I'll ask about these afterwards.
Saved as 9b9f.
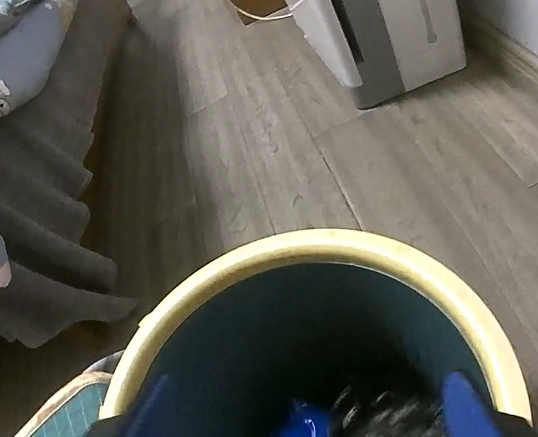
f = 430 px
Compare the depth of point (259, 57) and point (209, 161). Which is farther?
point (259, 57)
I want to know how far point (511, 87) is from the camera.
63.4 cm
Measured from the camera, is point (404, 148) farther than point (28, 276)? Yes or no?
yes
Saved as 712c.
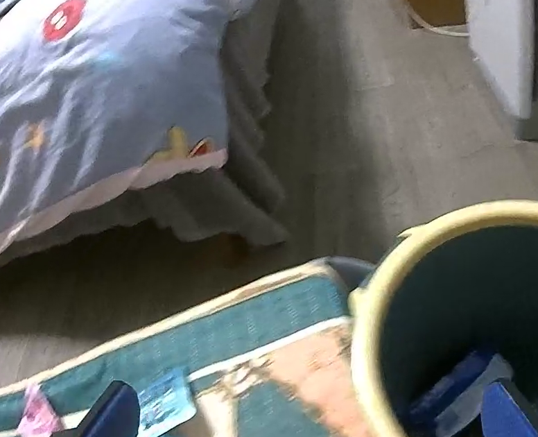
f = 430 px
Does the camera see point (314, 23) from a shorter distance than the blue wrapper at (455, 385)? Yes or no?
no
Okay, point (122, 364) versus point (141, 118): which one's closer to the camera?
point (122, 364)
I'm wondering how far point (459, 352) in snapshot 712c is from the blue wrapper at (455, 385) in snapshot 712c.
4.0 cm
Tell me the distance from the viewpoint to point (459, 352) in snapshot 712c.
42.6 cm
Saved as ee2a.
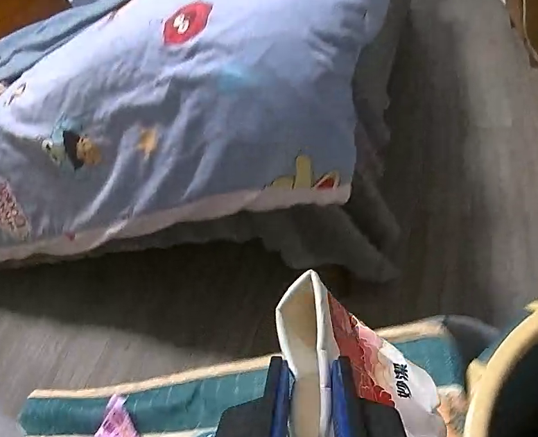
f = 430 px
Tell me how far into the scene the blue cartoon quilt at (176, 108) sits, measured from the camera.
50.6 cm
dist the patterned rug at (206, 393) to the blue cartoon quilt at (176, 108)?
33.0 cm
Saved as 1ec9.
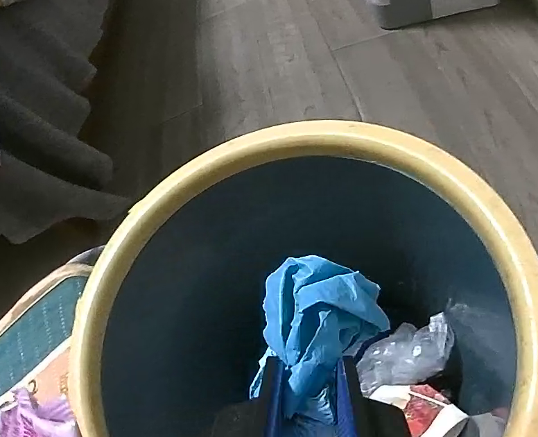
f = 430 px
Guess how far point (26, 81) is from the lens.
51.7 cm
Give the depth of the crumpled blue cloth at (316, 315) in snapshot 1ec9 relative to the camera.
12.5 cm
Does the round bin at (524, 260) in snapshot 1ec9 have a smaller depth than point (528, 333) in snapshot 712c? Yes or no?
yes
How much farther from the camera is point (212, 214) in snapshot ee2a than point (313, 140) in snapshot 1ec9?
31.6 cm
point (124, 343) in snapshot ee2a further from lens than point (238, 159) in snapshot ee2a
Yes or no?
yes
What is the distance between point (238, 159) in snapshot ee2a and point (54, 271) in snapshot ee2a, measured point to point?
96.8 cm
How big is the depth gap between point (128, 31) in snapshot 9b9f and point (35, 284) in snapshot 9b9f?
121.0 cm
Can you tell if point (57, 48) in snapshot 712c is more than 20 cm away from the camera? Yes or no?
yes
